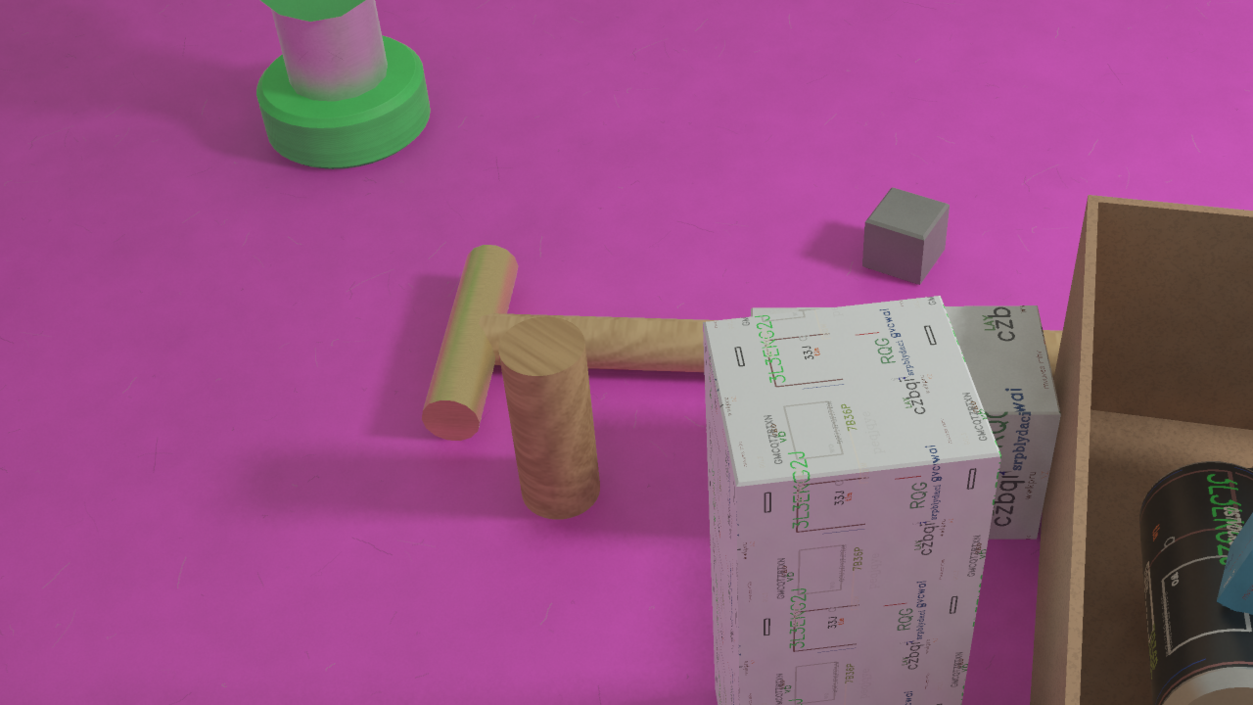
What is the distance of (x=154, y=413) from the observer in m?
0.729

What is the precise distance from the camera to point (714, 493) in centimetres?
49.4

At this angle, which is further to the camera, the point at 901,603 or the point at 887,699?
the point at 887,699

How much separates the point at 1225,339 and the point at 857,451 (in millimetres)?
296

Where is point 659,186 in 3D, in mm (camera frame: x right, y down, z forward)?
(18, -91, 836)

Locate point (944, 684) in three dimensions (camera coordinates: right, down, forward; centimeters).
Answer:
(10.2, 10.7, 49.0)

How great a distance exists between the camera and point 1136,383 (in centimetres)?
67.4

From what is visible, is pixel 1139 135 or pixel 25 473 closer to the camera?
pixel 25 473

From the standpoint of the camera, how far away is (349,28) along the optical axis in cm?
82.8

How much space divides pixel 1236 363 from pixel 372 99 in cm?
47.3

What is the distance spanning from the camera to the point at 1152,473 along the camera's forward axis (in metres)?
0.661

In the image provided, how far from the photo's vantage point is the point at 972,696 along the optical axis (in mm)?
589

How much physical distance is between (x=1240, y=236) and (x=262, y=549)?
428 mm

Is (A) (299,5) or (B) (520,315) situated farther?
(A) (299,5)

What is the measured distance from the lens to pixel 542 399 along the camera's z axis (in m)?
0.615

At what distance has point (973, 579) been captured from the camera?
0.454 metres

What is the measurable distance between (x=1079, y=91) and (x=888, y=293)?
212 mm
